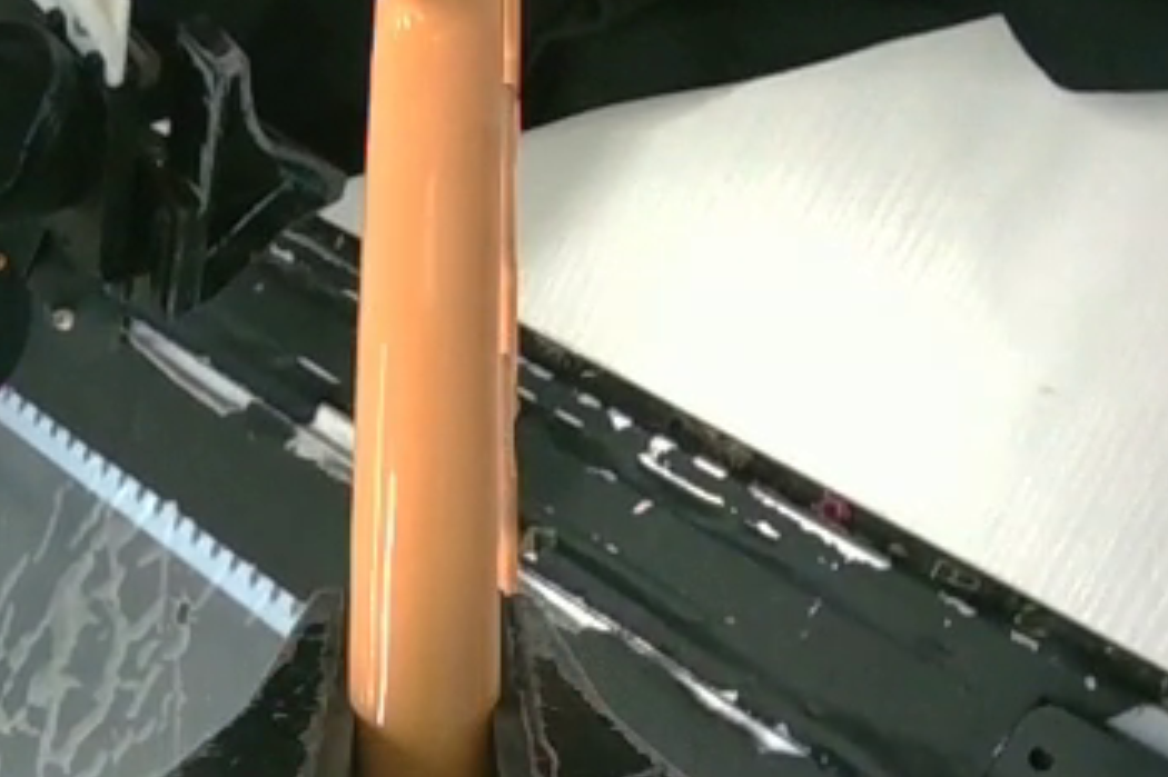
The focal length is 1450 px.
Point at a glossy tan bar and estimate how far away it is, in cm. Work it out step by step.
Pixel: (435, 518)
Edges: (359, 449), (513, 450)
Size in the image = sqrt((513 - 359)^2 + (450 - 449)^2) = 154 px
True size: about 1.2 cm
Depth = focal length * true size / size in the image = 1450 * 1.2 / 154 = 11.3 cm
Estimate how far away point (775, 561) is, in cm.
42.7
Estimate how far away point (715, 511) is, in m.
0.439
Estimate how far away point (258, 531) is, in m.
0.523
